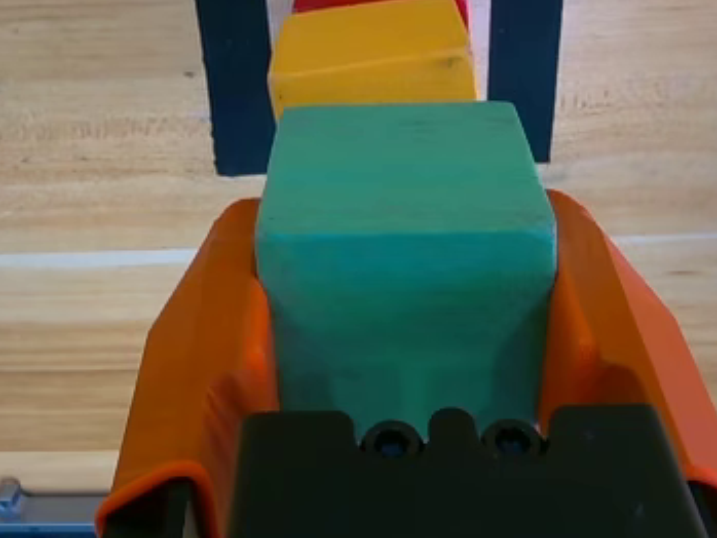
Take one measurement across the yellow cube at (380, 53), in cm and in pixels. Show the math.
Physical size ≈ 3.8 cm
Opposite edges: (271, 62), (468, 46)
Size in the image = √((468 - 271)² + (62 - 46)²) = 198 px
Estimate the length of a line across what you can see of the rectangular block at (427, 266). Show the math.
Physical size ≈ 4.0 cm
Opposite edges: (260, 272), (553, 263)
Size in the image = √((553 - 260)² + (272 - 263)²) = 293 px
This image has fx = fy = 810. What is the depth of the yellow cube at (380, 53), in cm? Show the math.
Depth = focal length · physical size / size in the image = 810 · 3.8 / 198 = 15.5 cm
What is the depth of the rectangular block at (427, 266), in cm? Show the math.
Depth = focal length · physical size / size in the image = 810 · 4.0 / 293 = 11.1 cm
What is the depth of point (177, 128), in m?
0.244
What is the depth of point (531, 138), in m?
0.243
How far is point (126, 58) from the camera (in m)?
0.234
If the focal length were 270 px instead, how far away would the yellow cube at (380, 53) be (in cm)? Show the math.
Depth = focal length · physical size / size in the image = 270 · 3.8 / 198 = 5.2 cm
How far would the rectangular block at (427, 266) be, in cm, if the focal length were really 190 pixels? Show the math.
Depth = focal length · physical size / size in the image = 190 · 4.0 / 293 = 2.6 cm
